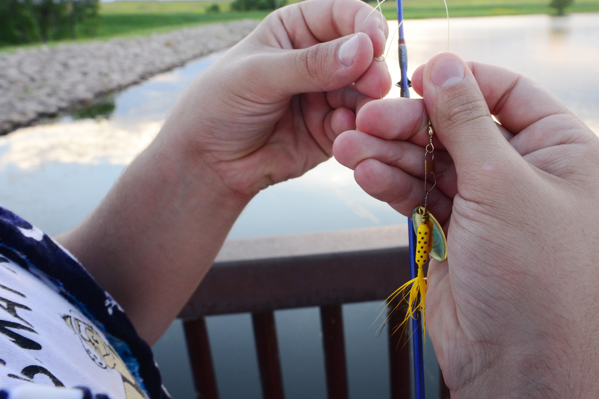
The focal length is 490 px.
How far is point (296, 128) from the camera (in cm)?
28.6
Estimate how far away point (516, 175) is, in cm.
18.0
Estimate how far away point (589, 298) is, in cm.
16.9
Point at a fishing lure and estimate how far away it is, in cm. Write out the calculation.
Pixel: (422, 244)
Edges: (413, 318), (431, 122)
Size in pixels = √((431 − 413)² + (318 − 122)²) = 197 px
Real size ≈ 8.5 cm
Distance from the camera = focal length × real size / size in pixels = 490 × 8.5 / 197 = 21.1 cm
